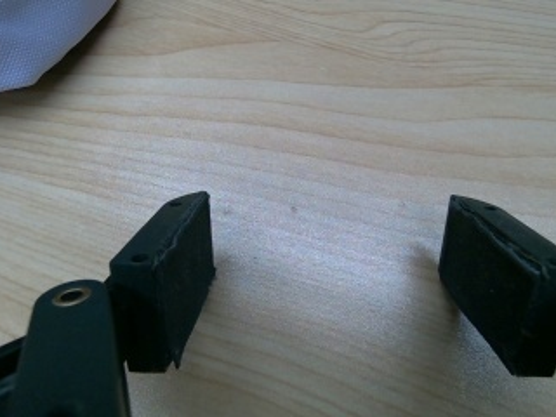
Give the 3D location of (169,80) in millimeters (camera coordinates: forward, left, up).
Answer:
(142, 40, 47)

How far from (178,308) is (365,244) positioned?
0.059 meters

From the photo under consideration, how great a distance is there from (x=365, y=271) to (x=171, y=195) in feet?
0.205

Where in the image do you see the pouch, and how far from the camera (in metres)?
(7, 33), 0.123 metres

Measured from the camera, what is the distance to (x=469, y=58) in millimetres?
143

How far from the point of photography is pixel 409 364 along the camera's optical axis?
9.2cm

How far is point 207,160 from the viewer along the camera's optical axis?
12.4cm

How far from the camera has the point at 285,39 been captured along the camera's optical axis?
152mm

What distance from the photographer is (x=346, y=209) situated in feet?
0.371

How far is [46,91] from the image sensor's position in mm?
141

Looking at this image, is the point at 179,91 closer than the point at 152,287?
No

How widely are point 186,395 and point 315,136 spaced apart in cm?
8.5

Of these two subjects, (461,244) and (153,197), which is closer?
(461,244)

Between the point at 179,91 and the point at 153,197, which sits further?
the point at 179,91

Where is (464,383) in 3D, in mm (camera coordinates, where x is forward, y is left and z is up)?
(89, -45, -42)

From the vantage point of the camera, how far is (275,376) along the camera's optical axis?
9.2cm

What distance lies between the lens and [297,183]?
118mm

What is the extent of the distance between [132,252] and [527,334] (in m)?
0.068
